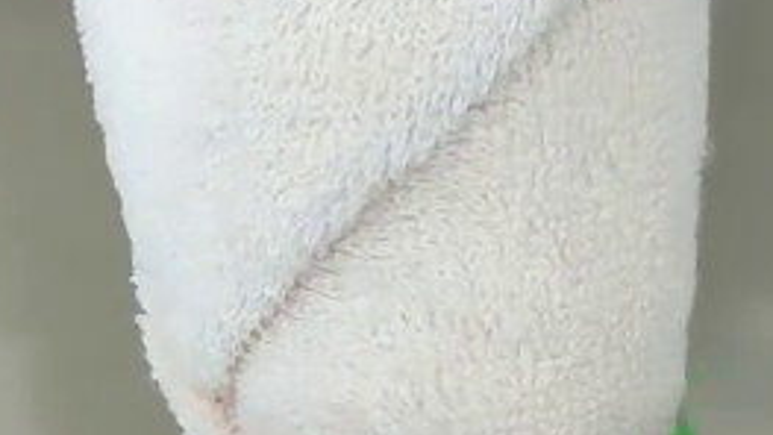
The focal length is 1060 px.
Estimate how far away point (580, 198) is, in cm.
9.9
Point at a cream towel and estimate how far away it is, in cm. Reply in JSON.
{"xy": [392, 69], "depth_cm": 9.3}
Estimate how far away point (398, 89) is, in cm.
9.4
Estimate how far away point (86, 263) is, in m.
0.171
